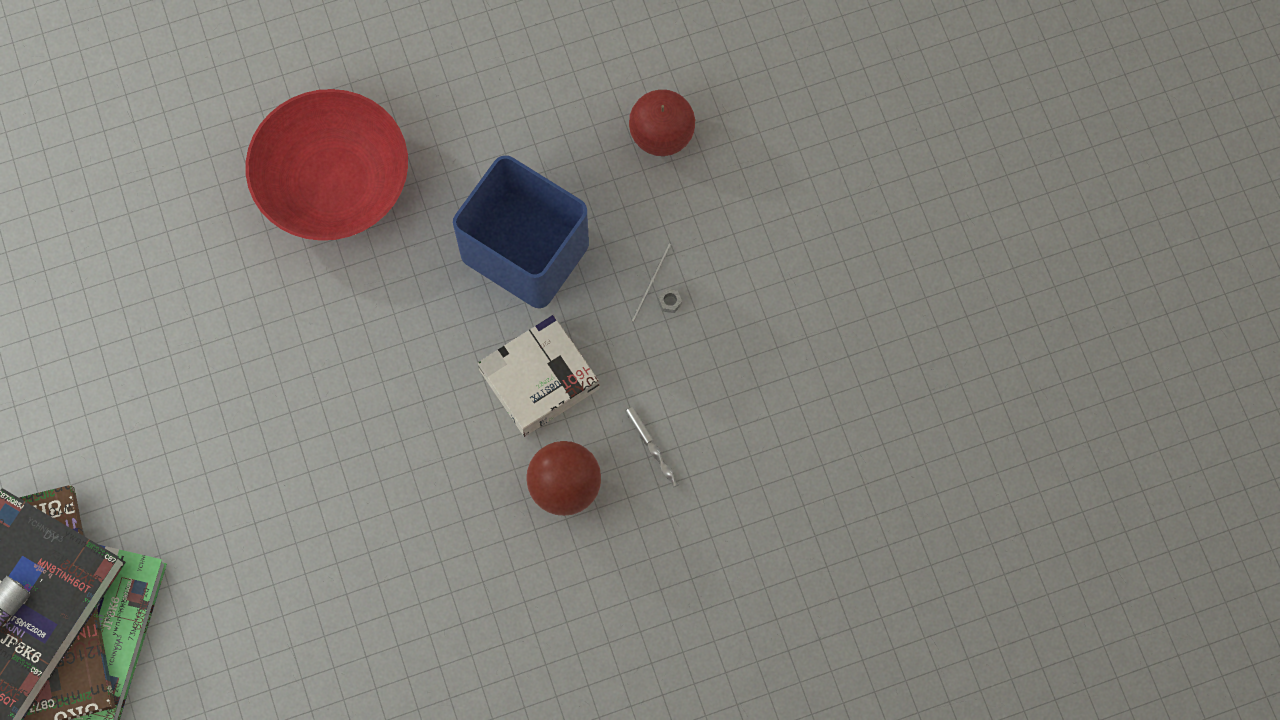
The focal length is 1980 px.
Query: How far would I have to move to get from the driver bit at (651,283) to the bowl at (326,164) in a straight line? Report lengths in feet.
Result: approx 1ft
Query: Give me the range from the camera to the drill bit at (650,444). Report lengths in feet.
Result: 6ft or so.
